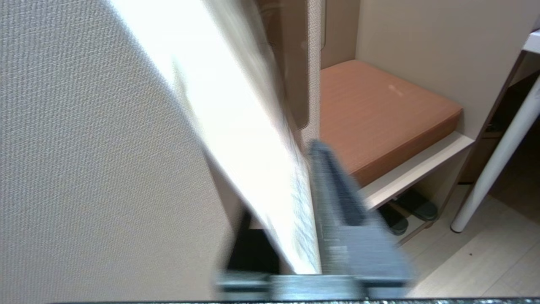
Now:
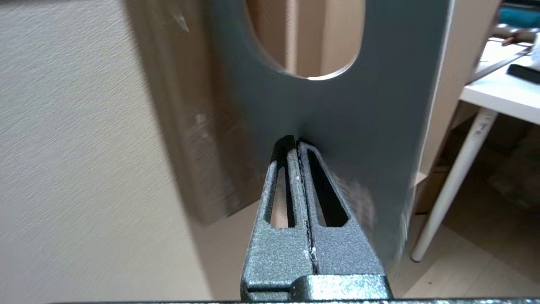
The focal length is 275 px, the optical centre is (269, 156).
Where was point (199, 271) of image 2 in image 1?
[224, 215]
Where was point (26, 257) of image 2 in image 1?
[57, 181]
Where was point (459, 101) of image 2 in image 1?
[521, 52]
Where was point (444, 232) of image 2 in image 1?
[491, 203]
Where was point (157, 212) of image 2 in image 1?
[177, 148]
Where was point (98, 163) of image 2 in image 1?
[113, 89]
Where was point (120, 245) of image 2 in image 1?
[144, 179]
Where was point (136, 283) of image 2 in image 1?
[163, 219]
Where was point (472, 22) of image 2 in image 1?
out of view
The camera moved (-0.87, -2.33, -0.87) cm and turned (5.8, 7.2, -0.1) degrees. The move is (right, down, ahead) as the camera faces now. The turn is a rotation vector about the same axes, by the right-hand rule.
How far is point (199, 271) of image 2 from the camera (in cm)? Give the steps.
In image 1: (224, 215)
Lens distortion: small
Corrected for the turn = (224, 215) rotated by (-5.8, -7.2, 0.1) degrees = (186, 247)
Shift in y = 247 - 271 = -24 px
Pixels from centre = 247 - 156 = 91 px
Depth = (focal length × move down - pixels from centre × move ahead) / shift = (275 × (-2.33) - 91 × (-0.87)) / (-24) = (-640.75 - (-79.17)) / (-24) = -561.58 / (-24) = 23.4 cm
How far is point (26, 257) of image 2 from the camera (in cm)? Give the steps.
In image 1: (57, 181)
Lens distortion: small
Corrected for the turn = (57, 181) rotated by (-5.8, -7.2, 0.1) degrees = (-9, 214)
Shift in y = 214 - 257 = -43 px
Pixels from centre = 214 - 156 = 58 px
Depth = (focal length × move down - pixels from centre × move ahead) / shift = (275 × (-2.33) - 58 × (-0.87)) / (-43) = (-640.75 - (-50.46)) / (-43) = -590.29 / (-43) = 13.7 cm
